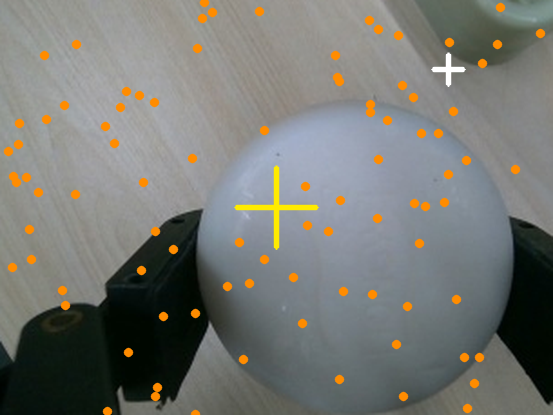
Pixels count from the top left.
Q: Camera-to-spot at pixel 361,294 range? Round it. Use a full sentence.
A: From the lens, the spot at pixel 361,294 is about 3 in away.
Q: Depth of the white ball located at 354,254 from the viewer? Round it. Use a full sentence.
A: The white ball located at 354,254 has a depth from the camera of 3 in.
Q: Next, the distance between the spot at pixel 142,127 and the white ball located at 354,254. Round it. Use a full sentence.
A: Taking depth into account, the spot at pixel 142,127 and the white ball located at 354,254 are 5 in apart.
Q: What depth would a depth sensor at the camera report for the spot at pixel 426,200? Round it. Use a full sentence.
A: Measured from the camera, the spot at pixel 426,200 is 3 in away.
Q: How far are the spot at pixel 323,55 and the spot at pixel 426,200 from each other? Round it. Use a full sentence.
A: A straight line from the spot at pixel 323,55 to the spot at pixel 426,200 would be 4 in long.
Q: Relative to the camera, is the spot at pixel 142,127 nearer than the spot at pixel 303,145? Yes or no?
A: no
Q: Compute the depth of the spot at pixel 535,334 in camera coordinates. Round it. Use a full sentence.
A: The camera depth at the spot at pixel 535,334 is 3 in.
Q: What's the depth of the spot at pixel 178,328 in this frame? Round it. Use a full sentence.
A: Relative to the camera, the spot at pixel 178,328 sits at a depth of 3 in.
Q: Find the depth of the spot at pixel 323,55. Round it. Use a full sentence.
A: In camera coordinates, the spot at pixel 323,55 has a depth of 6 in.
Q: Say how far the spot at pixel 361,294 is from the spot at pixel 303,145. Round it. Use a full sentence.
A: The distance from the spot at pixel 361,294 to the spot at pixel 303,145 is 1 in.
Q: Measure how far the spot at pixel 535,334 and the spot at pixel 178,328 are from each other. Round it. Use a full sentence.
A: The distance of the spot at pixel 535,334 from the spot at pixel 178,328 is about 3 in.
